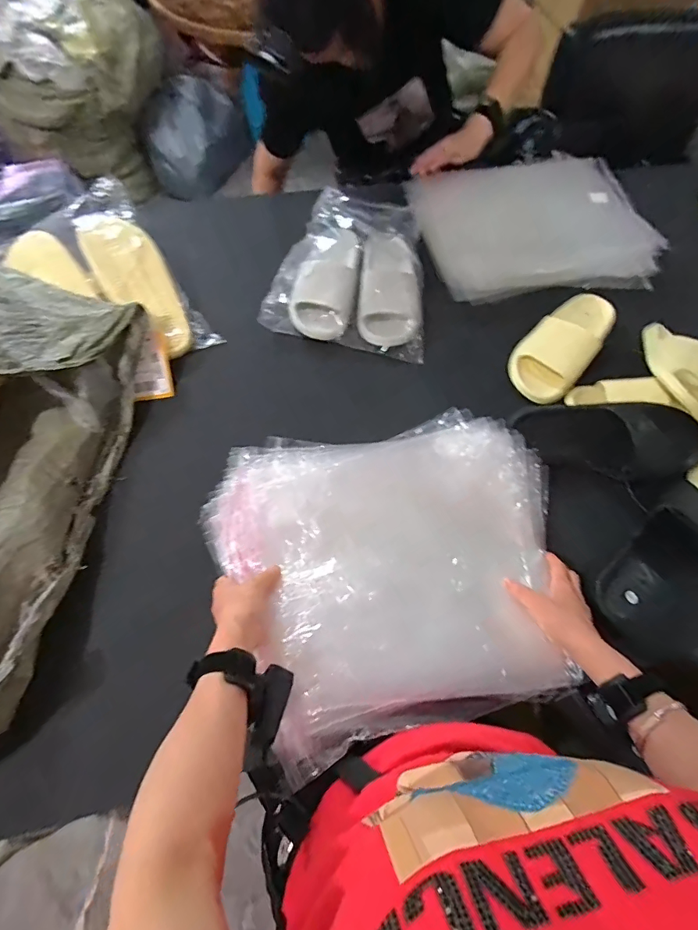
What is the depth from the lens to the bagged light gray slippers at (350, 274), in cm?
79.7
